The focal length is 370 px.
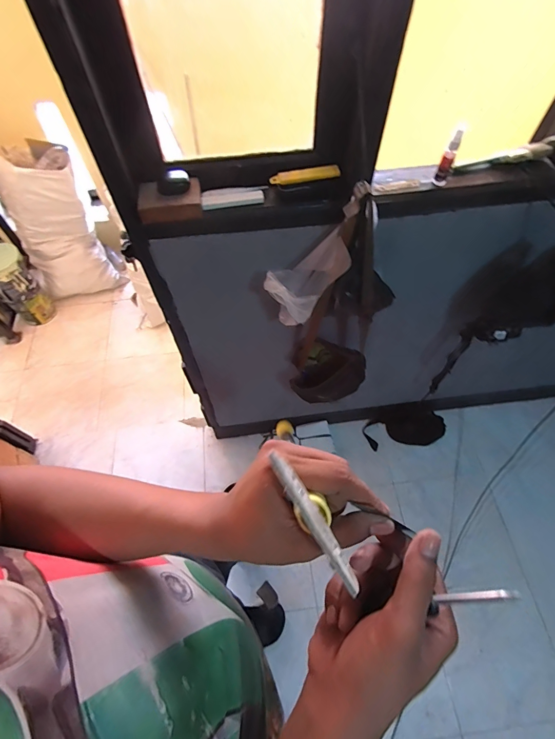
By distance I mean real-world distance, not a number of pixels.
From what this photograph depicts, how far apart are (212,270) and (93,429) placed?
4.309 feet

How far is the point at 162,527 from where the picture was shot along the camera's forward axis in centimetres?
31.9

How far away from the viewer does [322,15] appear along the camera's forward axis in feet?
1.75

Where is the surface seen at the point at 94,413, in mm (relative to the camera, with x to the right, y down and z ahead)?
(-901, 216, 1822)

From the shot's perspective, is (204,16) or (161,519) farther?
(204,16)

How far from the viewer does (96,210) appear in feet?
7.45

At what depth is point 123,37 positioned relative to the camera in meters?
0.54

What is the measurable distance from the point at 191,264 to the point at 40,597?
0.67m

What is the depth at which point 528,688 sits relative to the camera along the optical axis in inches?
49.86

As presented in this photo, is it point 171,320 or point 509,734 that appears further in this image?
point 509,734

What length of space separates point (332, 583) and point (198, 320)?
0.74 m

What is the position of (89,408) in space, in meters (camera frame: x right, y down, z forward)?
(-0.929, 0.191, 1.833)

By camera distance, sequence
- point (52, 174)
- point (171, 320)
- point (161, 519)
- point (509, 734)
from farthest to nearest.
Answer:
point (52, 174)
point (509, 734)
point (171, 320)
point (161, 519)

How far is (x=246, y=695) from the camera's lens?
0.35m

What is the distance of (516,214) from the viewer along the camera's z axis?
807mm

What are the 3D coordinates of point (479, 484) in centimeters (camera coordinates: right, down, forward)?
(86.8, 49.5, 159.4)

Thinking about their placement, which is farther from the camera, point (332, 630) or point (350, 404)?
point (350, 404)

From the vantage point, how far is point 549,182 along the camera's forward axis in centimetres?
73.4

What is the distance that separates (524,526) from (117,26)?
2182mm

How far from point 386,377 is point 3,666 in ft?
4.29

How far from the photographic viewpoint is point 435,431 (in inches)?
66.84

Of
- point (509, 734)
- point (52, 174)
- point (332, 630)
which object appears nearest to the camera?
point (332, 630)

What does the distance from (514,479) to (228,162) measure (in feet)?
6.20
